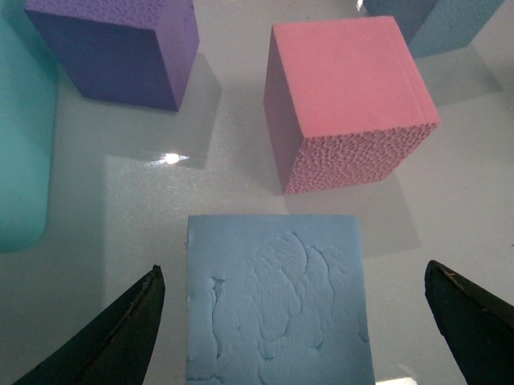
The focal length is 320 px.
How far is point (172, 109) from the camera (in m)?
0.19
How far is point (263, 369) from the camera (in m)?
0.09
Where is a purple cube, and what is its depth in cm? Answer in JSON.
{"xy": [125, 51], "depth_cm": 15.0}
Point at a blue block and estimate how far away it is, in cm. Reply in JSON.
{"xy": [434, 26], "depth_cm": 19.8}
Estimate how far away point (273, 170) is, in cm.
18.6
